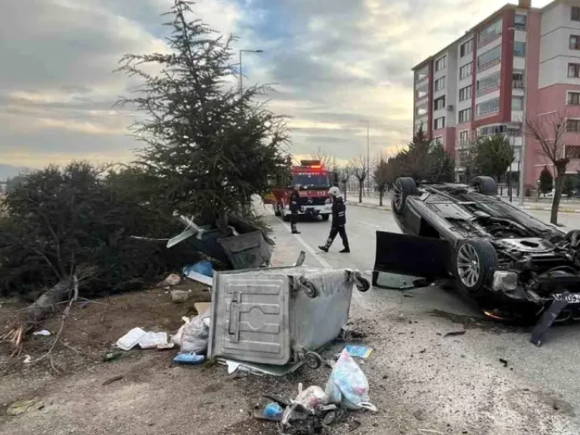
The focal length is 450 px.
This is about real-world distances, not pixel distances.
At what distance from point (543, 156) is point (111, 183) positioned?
49.4 meters

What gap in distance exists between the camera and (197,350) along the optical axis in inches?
176

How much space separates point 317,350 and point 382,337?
891 mm

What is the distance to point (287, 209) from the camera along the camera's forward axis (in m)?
23.3

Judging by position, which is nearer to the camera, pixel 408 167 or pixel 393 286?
pixel 393 286

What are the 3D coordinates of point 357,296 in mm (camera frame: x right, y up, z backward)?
(1028, -1171, -6558)

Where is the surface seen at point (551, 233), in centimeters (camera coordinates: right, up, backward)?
(364, -22, -575)

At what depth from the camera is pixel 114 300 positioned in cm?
644

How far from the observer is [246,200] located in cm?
909

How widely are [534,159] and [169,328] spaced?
52.0 m

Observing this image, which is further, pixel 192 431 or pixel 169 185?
pixel 169 185

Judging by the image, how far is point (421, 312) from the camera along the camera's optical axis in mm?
5683

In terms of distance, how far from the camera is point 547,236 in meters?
5.71

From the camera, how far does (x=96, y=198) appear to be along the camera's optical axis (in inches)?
285

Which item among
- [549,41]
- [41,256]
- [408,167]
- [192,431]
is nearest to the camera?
[192,431]

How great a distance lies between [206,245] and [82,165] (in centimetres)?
231

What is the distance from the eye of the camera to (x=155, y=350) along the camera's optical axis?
482 cm

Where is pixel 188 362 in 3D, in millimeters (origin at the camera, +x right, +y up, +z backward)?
(-899, -1348, -4346)

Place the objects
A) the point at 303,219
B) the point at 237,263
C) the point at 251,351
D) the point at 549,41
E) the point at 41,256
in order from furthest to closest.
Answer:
the point at 549,41
the point at 303,219
the point at 237,263
the point at 41,256
the point at 251,351

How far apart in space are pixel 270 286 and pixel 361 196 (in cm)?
4081

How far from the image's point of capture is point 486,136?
154ft

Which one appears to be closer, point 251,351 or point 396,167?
point 251,351

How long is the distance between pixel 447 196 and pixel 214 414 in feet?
17.3
